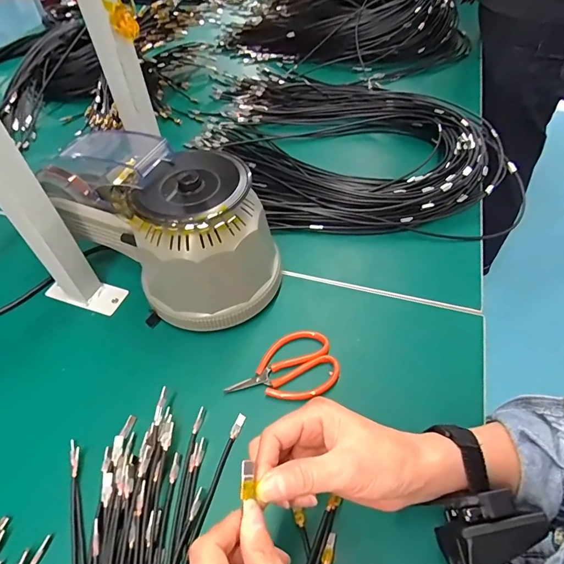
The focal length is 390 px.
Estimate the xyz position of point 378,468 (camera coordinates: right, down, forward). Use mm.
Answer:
(58, 113, 235)

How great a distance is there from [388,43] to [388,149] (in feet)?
1.118

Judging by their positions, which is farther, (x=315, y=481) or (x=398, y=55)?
(x=398, y=55)

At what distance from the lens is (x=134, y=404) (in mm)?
387

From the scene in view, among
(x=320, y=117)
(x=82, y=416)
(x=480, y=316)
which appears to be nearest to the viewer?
(x=82, y=416)

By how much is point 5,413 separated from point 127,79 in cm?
37.7

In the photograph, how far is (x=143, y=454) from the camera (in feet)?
1.115

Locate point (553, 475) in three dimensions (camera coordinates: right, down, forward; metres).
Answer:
(0.204, 0.145, 0.292)

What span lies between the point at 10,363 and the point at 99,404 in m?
0.122

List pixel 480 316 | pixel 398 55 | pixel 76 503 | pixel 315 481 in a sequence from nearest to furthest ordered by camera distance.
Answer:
pixel 315 481 < pixel 76 503 < pixel 480 316 < pixel 398 55

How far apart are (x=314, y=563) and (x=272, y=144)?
23.32 inches

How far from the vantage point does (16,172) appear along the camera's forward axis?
13.59 inches

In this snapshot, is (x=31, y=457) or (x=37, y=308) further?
(x=37, y=308)

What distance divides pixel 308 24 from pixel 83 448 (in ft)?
3.178

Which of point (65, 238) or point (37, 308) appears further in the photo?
point (37, 308)

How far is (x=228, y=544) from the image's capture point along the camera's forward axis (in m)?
0.204

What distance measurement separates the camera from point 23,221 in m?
0.376

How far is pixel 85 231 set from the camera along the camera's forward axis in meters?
0.449

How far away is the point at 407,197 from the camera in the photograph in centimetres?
53.3

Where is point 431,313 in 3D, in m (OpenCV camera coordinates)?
(0.169, 0.035, 0.443)

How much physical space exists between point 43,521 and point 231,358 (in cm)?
20.7

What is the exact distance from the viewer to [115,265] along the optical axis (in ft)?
1.627

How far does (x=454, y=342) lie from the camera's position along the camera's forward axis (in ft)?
1.373
